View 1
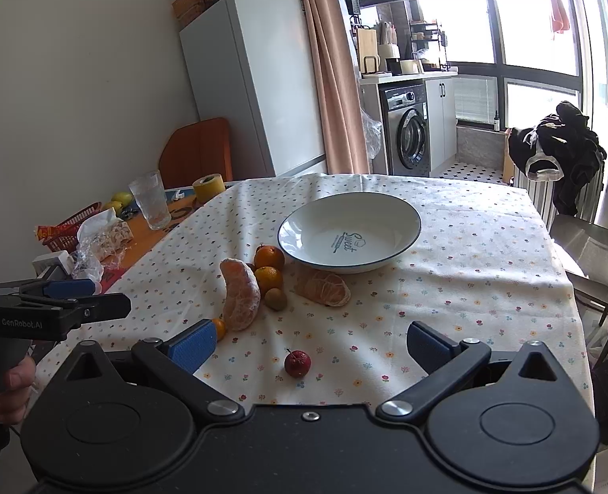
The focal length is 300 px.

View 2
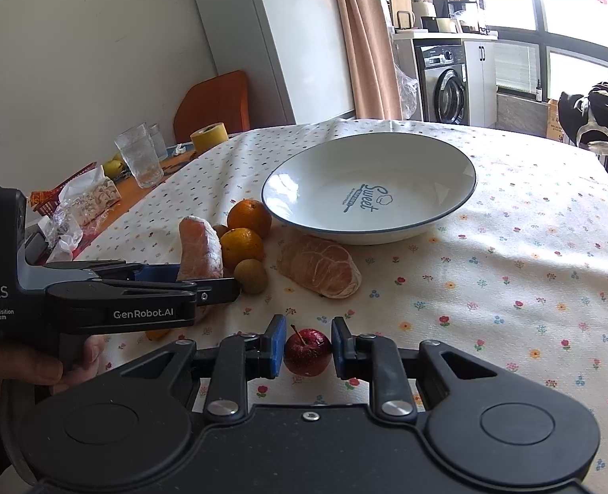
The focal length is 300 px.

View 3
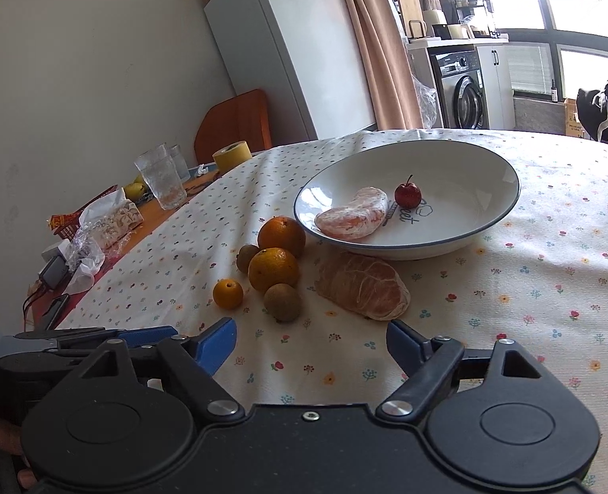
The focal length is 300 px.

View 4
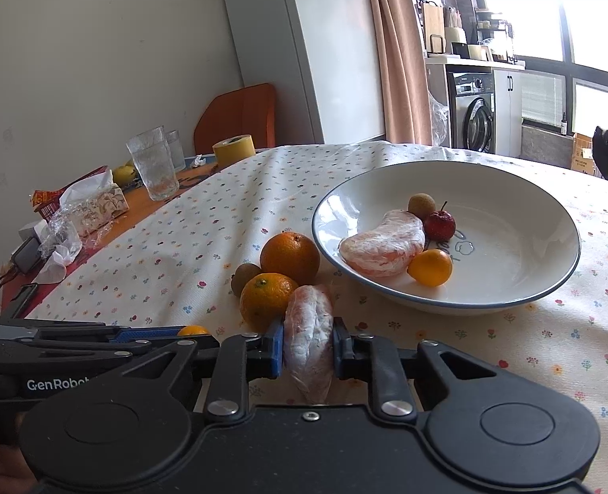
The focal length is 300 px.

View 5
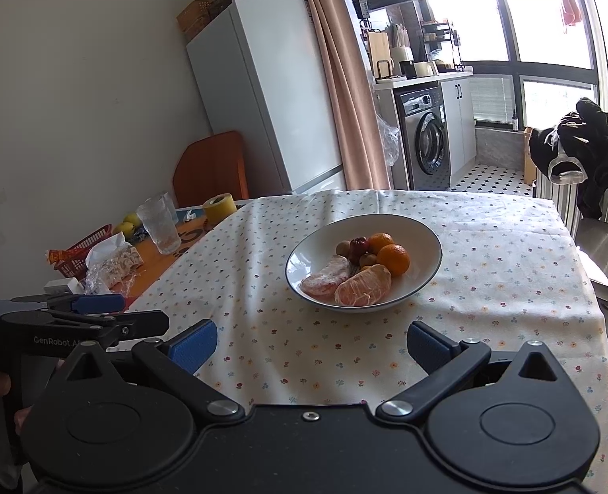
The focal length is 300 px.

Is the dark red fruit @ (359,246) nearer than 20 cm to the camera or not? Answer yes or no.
no
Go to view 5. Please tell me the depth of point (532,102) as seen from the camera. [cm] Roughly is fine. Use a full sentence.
The range from the camera to point (532,102) is 178 cm.
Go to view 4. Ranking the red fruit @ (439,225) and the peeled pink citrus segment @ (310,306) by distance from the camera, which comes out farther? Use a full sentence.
Out of the red fruit @ (439,225) and the peeled pink citrus segment @ (310,306), the one further from the camera is the red fruit.
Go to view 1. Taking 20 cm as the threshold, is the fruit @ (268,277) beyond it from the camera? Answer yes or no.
yes
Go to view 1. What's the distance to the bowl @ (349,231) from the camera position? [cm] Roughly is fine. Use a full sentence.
From where the picture was taken, the bowl @ (349,231) is about 46 cm away.
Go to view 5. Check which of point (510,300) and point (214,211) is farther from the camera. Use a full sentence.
Between point (510,300) and point (214,211), the object deeper in the scene is point (214,211).
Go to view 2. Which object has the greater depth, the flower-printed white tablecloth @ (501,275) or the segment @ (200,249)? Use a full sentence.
Of the pair the flower-printed white tablecloth @ (501,275) and the segment @ (200,249), the one farther out is the segment.
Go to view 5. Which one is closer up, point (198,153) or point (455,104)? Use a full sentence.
Comparing point (198,153) and point (455,104), the smaller distance from the camera belongs to point (198,153).
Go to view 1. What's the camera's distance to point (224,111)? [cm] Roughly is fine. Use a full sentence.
Looking through the camera, point (224,111) is about 123 cm away.
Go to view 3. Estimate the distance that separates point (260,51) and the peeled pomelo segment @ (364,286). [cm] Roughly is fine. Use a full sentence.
The direct distance between point (260,51) and the peeled pomelo segment @ (364,286) works out to 113 cm.
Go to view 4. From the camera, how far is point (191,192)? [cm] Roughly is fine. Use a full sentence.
Point (191,192) sits 43 cm from the camera.
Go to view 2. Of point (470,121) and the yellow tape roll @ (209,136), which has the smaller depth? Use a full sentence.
Out of point (470,121) and the yellow tape roll @ (209,136), closest to the camera is the yellow tape roll @ (209,136).
